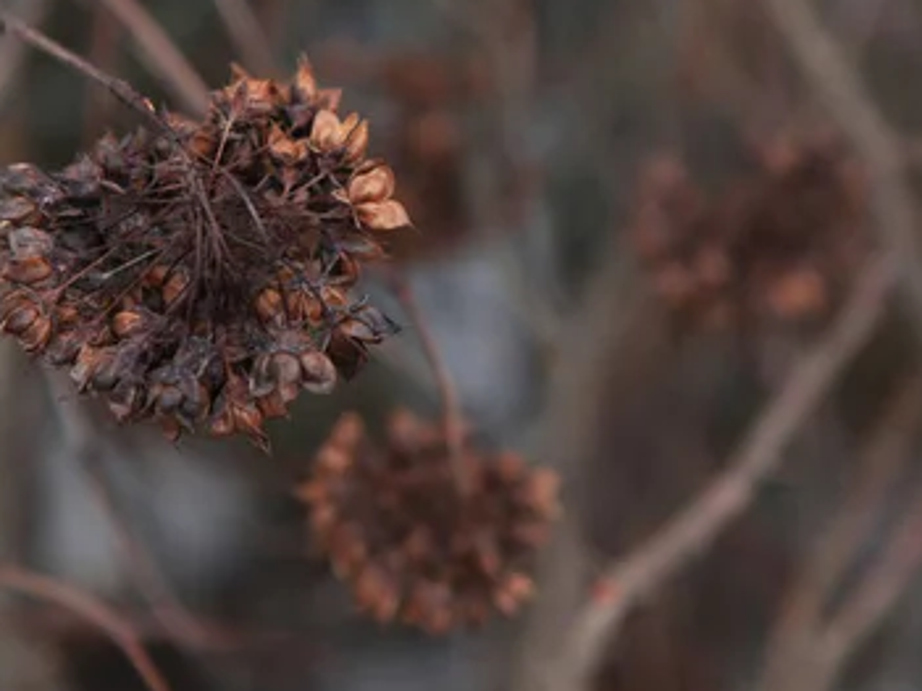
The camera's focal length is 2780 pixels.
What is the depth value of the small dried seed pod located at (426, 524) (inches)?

About 16in.

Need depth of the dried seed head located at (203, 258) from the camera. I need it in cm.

About 32cm.

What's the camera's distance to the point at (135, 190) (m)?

About 0.32m.

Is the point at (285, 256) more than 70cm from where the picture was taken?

No.

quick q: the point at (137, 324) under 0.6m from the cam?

Yes.

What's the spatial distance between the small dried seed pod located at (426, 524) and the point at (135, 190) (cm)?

About 10cm.

